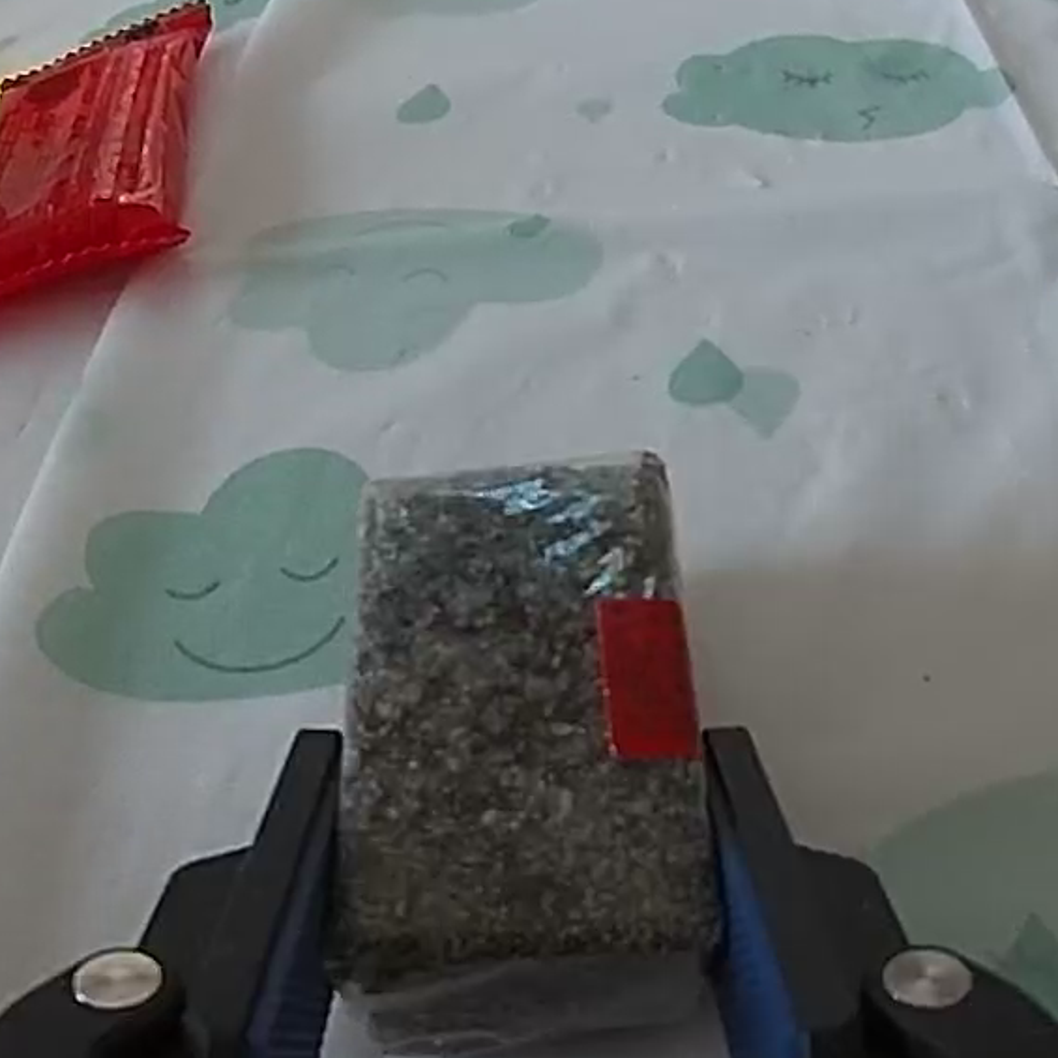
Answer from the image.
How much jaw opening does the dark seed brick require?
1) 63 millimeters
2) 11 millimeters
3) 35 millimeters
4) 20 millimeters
3
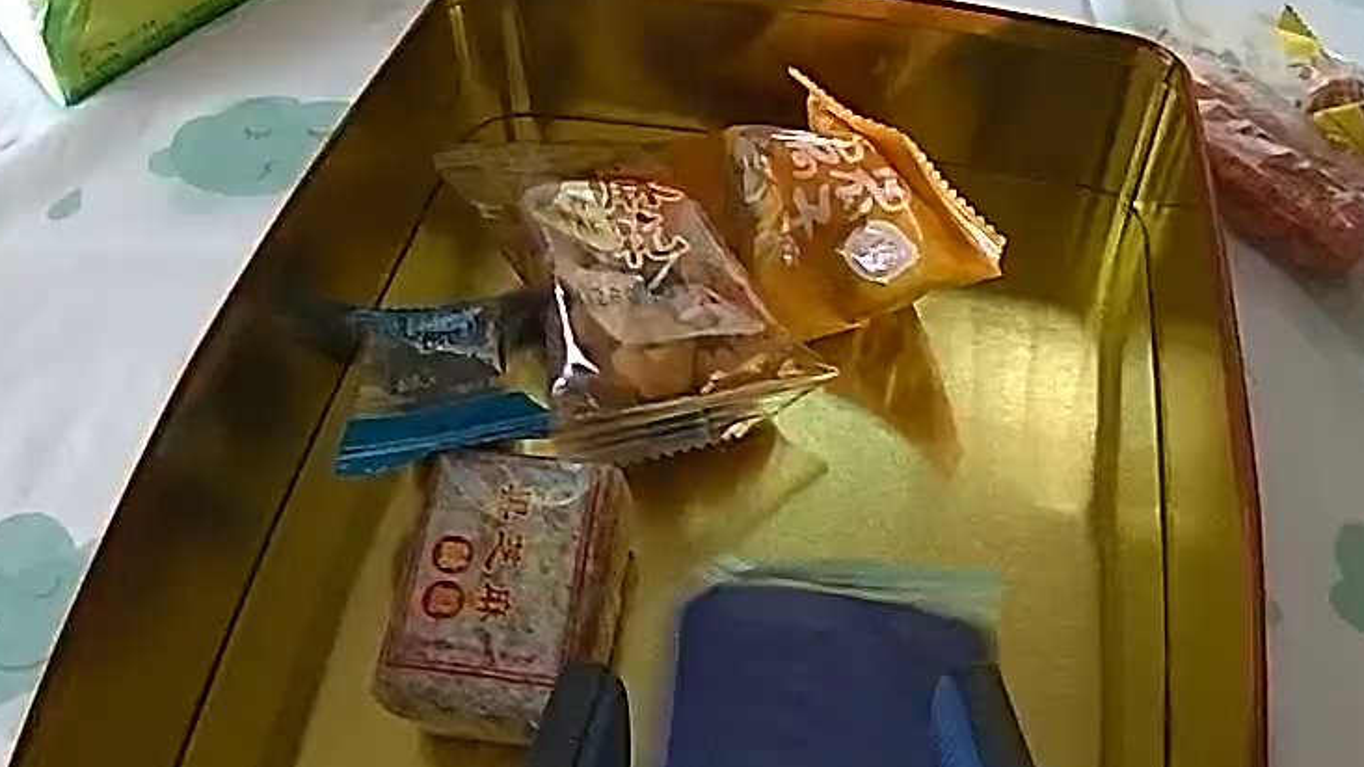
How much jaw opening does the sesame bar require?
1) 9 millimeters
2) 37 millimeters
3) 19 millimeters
2
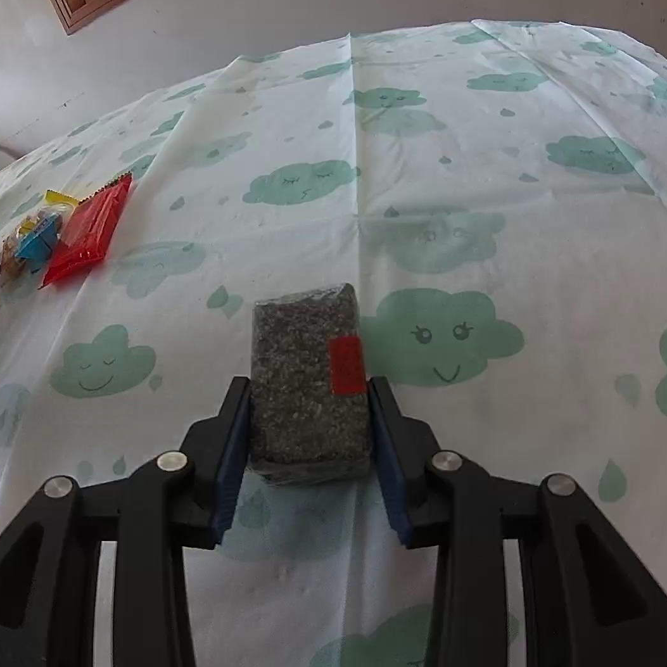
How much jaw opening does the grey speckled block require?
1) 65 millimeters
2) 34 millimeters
2
